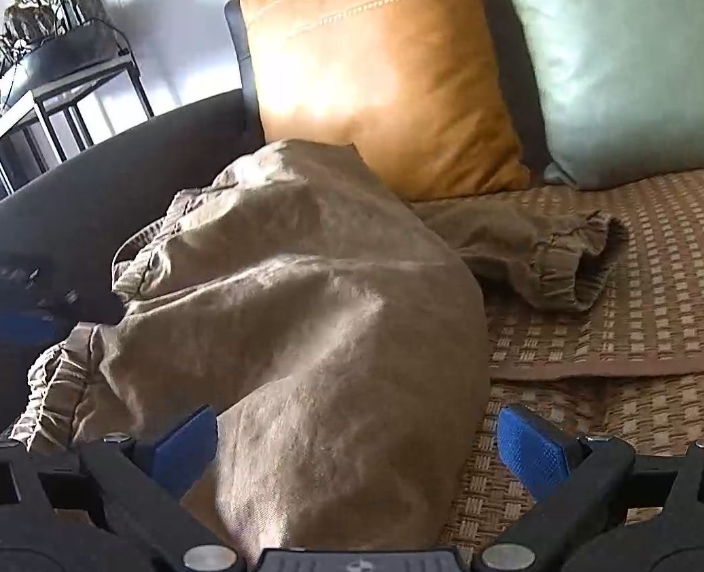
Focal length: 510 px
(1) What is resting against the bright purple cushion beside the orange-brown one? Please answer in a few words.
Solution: That cushion is pale green, not purple.
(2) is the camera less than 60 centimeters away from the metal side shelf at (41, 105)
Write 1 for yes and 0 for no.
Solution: 0
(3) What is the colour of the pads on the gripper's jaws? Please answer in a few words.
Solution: Blue
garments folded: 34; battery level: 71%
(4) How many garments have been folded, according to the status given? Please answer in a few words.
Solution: 34 garments
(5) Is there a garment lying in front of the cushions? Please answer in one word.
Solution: Yes
